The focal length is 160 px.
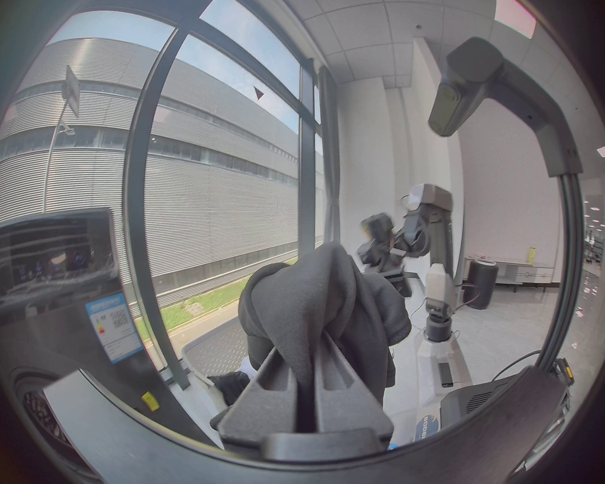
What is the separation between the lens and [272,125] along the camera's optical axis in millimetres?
1121

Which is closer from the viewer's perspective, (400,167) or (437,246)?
(437,246)

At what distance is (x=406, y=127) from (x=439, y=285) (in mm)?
2286

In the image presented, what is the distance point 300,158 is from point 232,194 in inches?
33.37

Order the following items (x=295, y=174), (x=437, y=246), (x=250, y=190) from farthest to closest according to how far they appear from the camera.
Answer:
(x=295, y=174)
(x=250, y=190)
(x=437, y=246)

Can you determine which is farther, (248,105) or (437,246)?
(248,105)

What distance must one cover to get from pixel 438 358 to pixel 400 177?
2.04 metres

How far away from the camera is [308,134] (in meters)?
1.49

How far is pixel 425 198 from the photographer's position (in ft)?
1.06

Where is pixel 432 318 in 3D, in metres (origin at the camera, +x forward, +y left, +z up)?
(0.396, -0.383, -0.222)

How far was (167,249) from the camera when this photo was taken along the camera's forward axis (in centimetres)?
60.8

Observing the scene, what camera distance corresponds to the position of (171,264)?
62.5 cm

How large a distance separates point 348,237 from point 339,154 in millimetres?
1029

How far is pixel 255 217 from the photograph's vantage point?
1.09m

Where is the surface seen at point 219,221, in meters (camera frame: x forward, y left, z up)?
(0.855, 0.470, 0.128)

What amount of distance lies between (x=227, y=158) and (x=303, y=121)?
3.327 feet

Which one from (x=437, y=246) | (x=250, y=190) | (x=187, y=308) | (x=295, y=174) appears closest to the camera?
(x=437, y=246)

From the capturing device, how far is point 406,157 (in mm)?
1738

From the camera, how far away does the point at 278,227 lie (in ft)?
4.30

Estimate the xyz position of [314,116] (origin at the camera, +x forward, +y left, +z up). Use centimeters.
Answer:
(150.0, -10.5, 136.1)

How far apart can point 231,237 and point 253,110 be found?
0.91m

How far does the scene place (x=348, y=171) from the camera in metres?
1.96

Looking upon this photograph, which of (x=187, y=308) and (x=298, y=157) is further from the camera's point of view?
(x=298, y=157)
